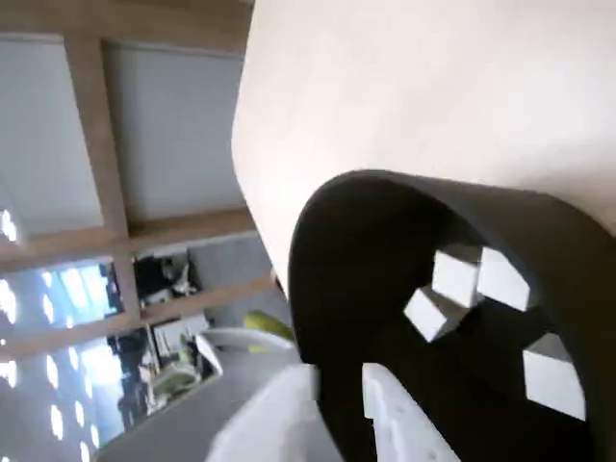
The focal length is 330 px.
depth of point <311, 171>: 29 centimetres.
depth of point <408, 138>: 20 centimetres.
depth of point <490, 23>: 15 centimetres.
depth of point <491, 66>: 16 centimetres.
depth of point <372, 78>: 22 centimetres.
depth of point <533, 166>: 15 centimetres.
